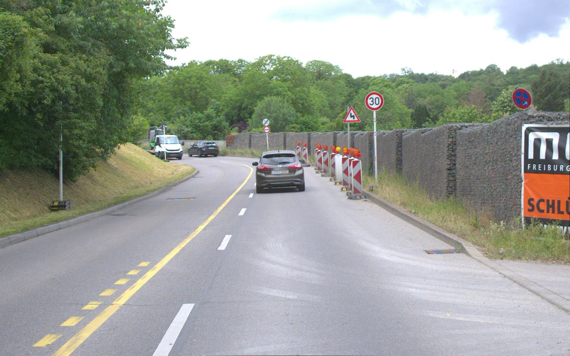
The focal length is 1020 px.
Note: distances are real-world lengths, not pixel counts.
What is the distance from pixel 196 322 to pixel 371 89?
2294 cm

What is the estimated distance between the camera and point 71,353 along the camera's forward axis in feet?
26.2

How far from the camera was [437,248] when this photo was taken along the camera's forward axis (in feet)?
52.6

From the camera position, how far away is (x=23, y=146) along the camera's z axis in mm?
27329

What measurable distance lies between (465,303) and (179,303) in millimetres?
2966

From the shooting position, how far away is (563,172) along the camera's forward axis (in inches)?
593

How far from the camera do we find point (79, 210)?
27302 millimetres

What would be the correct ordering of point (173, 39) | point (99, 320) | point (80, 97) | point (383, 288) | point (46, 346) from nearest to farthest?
point (46, 346) < point (99, 320) < point (383, 288) < point (80, 97) < point (173, 39)

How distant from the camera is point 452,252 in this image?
15533 millimetres

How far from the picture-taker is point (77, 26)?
2631 centimetres

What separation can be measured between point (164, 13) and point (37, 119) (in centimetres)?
543

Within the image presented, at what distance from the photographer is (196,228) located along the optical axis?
70.7ft

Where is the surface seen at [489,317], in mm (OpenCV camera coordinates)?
(1962, 1351, 9676)

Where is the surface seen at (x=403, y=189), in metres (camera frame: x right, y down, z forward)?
(3.27, 0.41, 27.65)

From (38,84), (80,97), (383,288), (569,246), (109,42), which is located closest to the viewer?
(383,288)

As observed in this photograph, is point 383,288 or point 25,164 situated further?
point 25,164

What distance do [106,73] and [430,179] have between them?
897 cm

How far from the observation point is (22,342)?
8.49 m

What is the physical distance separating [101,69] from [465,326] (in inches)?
753

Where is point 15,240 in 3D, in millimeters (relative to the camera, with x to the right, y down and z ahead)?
(-4612, 1134, 17541)

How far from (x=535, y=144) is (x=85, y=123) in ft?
47.1

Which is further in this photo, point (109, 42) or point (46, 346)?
point (109, 42)

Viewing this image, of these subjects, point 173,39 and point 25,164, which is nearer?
point 25,164
